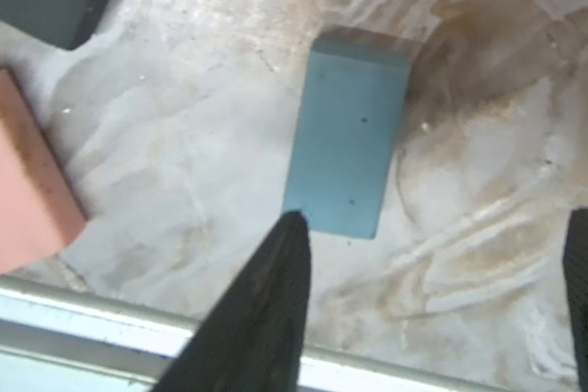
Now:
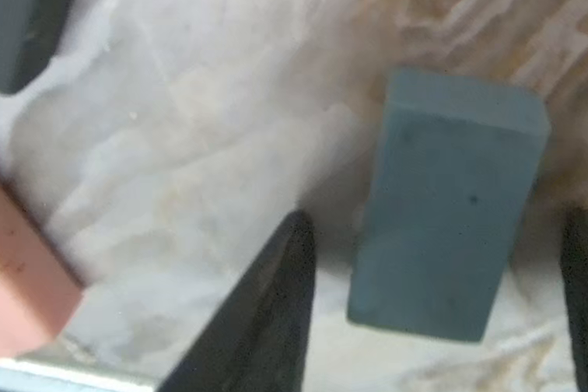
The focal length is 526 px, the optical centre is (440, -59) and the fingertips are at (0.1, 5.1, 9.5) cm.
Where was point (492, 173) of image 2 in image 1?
[376, 100]
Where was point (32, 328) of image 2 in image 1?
[52, 237]
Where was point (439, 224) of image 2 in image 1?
[343, 139]
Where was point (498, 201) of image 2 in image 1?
[380, 121]
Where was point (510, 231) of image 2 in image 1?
[389, 145]
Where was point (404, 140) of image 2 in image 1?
[320, 77]
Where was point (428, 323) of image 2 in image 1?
[337, 222]
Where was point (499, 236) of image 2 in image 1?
[382, 146]
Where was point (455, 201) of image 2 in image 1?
[352, 122]
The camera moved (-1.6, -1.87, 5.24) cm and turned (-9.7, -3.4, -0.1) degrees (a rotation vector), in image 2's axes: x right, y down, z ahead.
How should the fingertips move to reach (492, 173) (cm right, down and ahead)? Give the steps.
Match in image 1: (376, 100)
Lens distortion: small
With the camera's turn undone = (376, 100) rotated by (9.7, 3.4, 0.1) degrees = (409, 6)
Parallax in y = 6 − 173 = -167 px
Pixels from centre = 6 − (-59) = 65 px
Depth = (focal length × move down − pixels from centre × move ahead) ÷ parallax = (526 × (-1.87) − 65 × 5.24) ÷ (-167) = (-983.62 − 340.6) ÷ (-167) = -1324.22 ÷ (-167) = 7.9 cm
Right of the camera ≈ 0.8 cm
Down from the camera ≈ 3.2 cm
Offset = (right, down, depth) − fingertips = (0.8, 3.2, 7.9) − (0.1, 5.1, 9.5) = (0.7, -1.9, -1.6) cm
Would the fingertips close on that exact spot? no
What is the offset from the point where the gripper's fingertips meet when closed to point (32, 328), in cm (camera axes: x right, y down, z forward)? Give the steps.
Match in image 1: (52, 237)
Lens distortion: small
With the camera's turn undone = (52, 237) rotated by (9.7, 3.4, 0.1) degrees = (123, 120)
Parallax in y = 120 − 328 = -208 px
Pixels from centre = 120 − (-59) = 179 px
Depth = (focal length × move down − pixels from centre × move ahead) ÷ parallax = (526 × (-1.87) − 179 × 5.24) ÷ (-208) = (-983.62 − 937.96) ÷ (-208) = -1921.58 ÷ (-208) = 9.2 cm
Right of the camera ≈ -7.2 cm
Down from the camera ≈ 6.4 cm
Offset = (right, down, depth) − fingertips = (-7.2, 6.4, 9.2) − (0.1, 5.1, 9.5) = (-7.3, 1.3, -0.3) cm
Would the fingertips close on that exact spot? no
